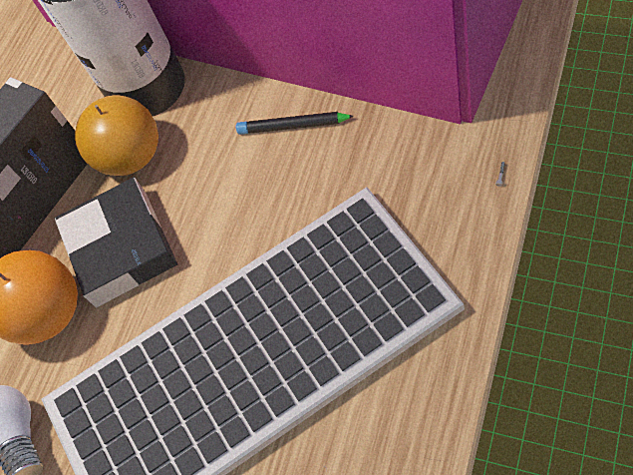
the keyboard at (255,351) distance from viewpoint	60.2 centimetres
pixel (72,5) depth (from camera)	62.7 centimetres
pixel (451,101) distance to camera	65.8 centimetres
